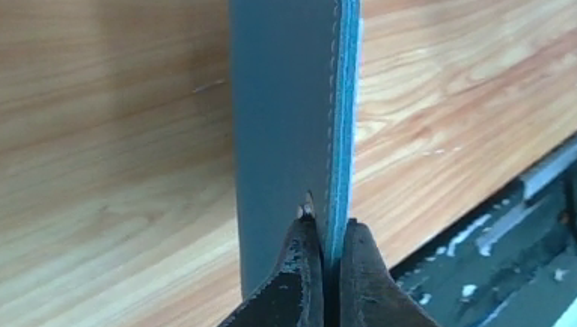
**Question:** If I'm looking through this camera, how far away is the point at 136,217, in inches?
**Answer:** approx. 9.1 in

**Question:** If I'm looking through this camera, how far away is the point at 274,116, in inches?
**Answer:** approx. 5.7 in

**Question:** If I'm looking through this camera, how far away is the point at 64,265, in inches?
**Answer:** approx. 8.5 in

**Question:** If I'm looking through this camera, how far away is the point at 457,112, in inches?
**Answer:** approx. 13.9 in

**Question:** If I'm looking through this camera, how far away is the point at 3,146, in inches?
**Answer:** approx. 7.8 in

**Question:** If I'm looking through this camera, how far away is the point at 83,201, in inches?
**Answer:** approx. 8.6 in

